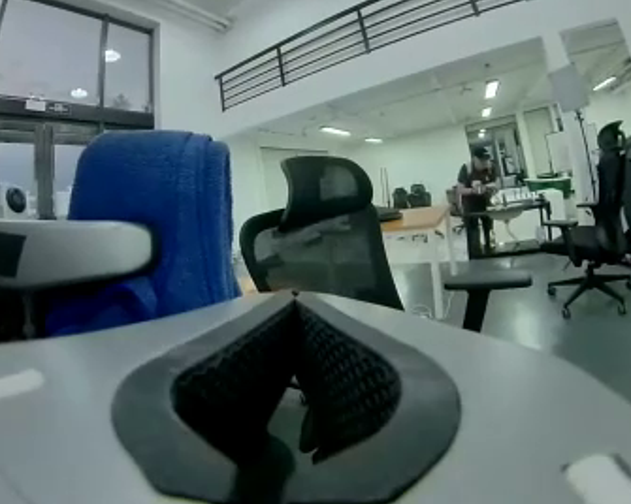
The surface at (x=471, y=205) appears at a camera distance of 3.327 meters.
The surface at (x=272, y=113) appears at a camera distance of 4.214 meters.
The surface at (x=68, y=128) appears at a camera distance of 3.034 meters.
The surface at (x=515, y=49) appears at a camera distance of 2.429 meters.
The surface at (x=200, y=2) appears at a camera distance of 3.732 meters.
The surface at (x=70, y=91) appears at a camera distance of 2.857 meters.
